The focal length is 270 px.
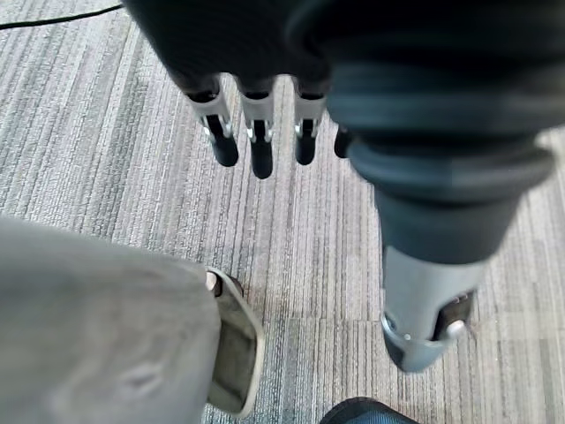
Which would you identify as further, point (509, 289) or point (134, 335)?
point (509, 289)

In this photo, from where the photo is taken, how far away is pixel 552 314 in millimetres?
569

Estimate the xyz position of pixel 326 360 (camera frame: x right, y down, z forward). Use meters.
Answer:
(0.053, 0.218, 0.408)

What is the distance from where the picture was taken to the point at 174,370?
0.366 feet

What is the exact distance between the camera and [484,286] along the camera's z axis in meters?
0.528

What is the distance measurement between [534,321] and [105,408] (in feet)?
2.423

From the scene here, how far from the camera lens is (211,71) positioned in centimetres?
7.9

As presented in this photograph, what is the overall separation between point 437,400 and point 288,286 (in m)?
0.319

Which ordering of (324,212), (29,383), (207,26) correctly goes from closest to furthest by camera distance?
(207,26) < (29,383) < (324,212)

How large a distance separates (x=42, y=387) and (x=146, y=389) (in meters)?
0.046

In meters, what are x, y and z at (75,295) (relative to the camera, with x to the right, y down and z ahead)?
(-0.073, 0.026, 0.089)

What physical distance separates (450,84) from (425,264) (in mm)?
37

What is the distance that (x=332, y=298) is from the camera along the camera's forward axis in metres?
0.434

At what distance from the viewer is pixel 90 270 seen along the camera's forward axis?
0.101m

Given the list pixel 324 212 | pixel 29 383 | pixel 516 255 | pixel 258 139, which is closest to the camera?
pixel 29 383

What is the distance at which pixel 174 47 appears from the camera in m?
0.069

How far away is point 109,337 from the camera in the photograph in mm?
120

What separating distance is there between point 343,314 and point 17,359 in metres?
0.401

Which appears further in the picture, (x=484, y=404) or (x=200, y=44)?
(x=484, y=404)

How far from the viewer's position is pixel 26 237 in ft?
0.359

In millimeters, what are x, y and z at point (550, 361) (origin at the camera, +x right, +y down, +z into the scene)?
(530, 293, 537)

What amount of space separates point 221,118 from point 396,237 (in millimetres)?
117
